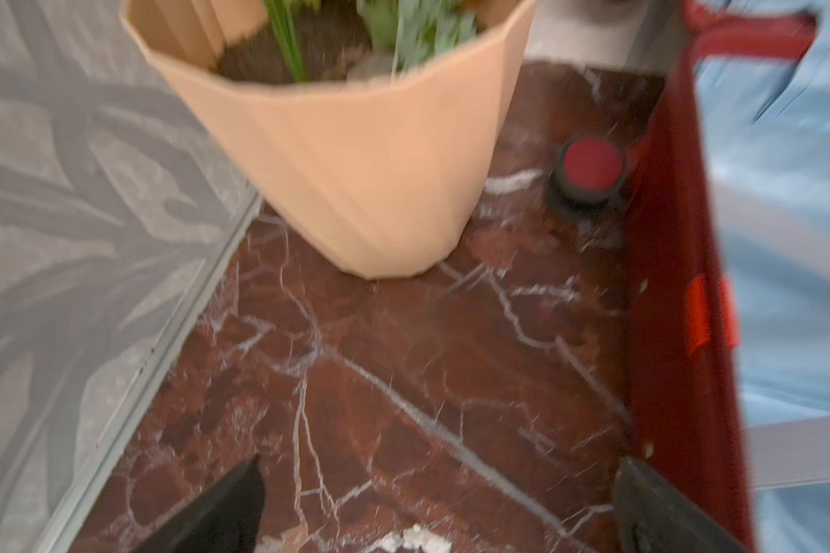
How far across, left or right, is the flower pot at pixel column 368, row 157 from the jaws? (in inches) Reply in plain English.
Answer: Approximately 1.2 inches left.
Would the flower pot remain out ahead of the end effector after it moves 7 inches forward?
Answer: no
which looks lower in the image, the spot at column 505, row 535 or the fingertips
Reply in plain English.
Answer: In the image, the spot at column 505, row 535 appears lower than the fingertips.
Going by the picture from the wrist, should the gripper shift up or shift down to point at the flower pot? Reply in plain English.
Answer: I'd say up.
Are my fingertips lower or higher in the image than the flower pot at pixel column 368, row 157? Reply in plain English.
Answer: In the image, the fingertips appear lower than the flower pot at pixel column 368, row 157.
